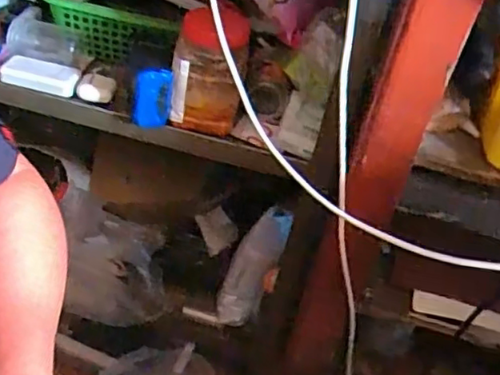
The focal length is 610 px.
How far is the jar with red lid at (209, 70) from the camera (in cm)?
67.6
